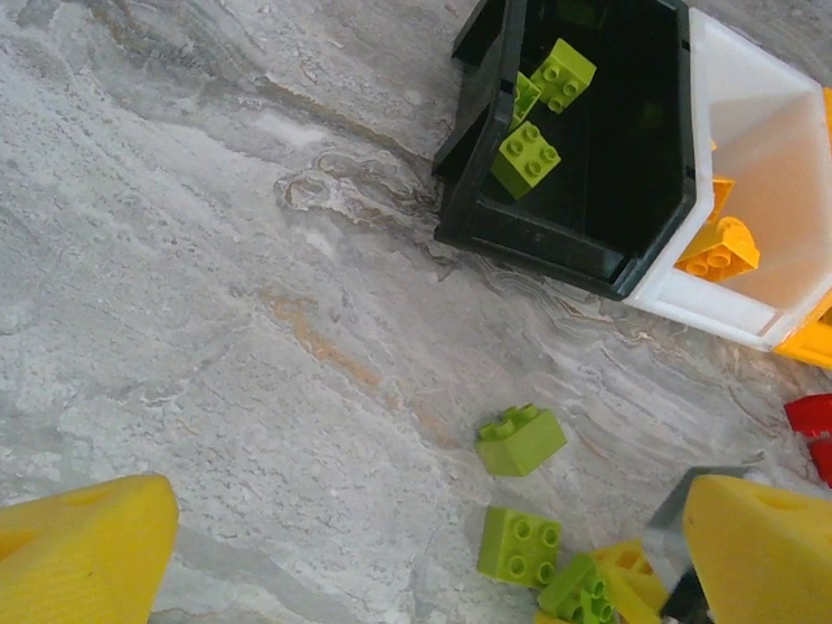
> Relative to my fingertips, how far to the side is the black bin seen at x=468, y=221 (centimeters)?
Right 1.9 cm.
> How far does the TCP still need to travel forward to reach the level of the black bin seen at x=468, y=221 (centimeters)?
~17.8 cm.
